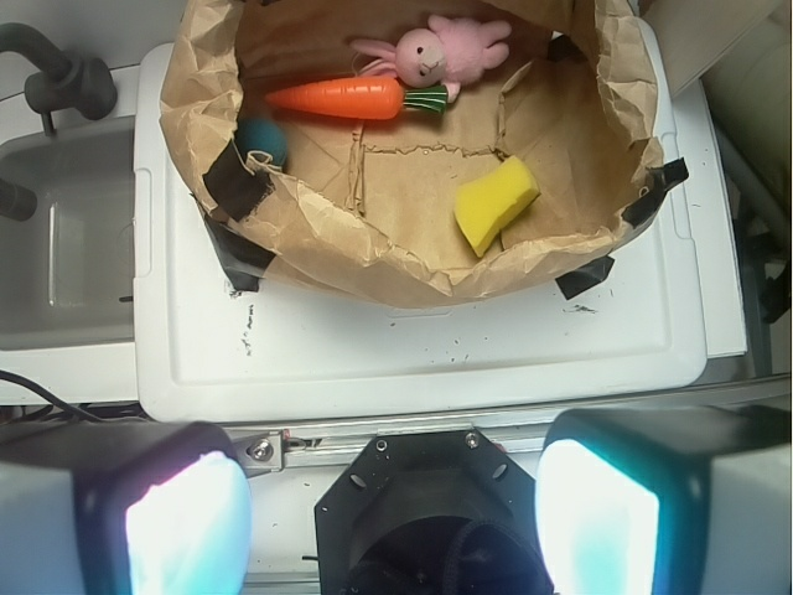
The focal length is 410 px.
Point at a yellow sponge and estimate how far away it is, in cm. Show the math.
Pixel: (493, 198)
Edges: (462, 230), (523, 164)
Apparent size = sqrt((523 - 462)**2 + (230 - 164)**2) = 90 px
Real size ~ 5.6 cm
Depth = focal length * real size / apparent size = 410 * 5.6 / 90 = 25.5 cm
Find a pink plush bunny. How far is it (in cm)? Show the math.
Pixel: (452, 52)
Edges: (356, 51), (501, 64)
Apparent size = sqrt((501 - 356)**2 + (64 - 51)**2) = 146 px
Real size ~ 10.3 cm
Depth = focal length * real size / apparent size = 410 * 10.3 / 146 = 28.9 cm
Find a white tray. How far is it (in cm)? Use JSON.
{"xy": [276, 353], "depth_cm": 28.5}
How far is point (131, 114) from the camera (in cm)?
31.1
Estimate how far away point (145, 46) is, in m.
0.31
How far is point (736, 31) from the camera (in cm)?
21.6
